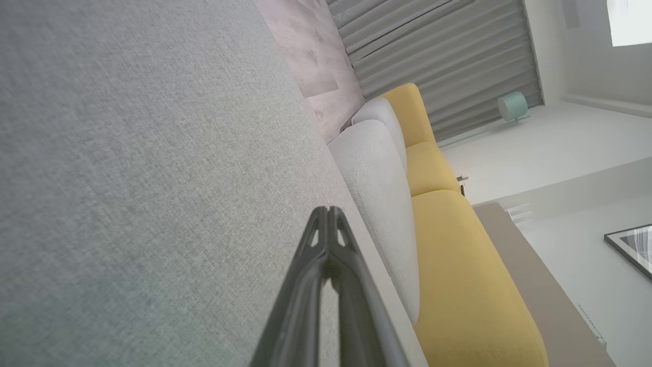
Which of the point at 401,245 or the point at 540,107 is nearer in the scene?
the point at 401,245

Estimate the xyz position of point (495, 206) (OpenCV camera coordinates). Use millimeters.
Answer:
(1210, 86, 1745)

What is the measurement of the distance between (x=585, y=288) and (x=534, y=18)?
298.4cm

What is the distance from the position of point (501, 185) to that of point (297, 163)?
6.979 feet

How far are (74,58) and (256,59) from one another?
0.604 feet

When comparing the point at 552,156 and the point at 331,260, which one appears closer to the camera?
the point at 331,260

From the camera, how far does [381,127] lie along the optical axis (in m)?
1.35

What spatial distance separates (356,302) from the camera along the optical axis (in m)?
0.06

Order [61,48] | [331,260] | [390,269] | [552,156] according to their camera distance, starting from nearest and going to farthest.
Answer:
[331,260] → [61,48] → [390,269] → [552,156]

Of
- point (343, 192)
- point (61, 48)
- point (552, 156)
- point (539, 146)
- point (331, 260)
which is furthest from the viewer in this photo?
point (539, 146)

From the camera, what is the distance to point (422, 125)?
2.63 meters

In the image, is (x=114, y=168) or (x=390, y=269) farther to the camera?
(x=390, y=269)

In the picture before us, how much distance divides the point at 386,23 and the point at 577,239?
2.96 metres

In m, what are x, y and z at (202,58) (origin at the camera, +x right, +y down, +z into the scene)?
(-0.095, -0.105, 0.189)

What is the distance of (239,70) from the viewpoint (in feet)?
0.75

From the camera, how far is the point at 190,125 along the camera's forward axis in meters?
0.16

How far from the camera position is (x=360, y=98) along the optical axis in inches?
123.48

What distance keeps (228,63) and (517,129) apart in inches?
132.80

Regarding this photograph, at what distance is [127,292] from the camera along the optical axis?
0.341 ft

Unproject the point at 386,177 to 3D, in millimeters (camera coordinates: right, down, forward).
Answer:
(210, -57, 862)

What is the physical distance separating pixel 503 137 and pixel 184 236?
330.9 cm

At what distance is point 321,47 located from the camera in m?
2.11

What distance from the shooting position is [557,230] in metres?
1.62
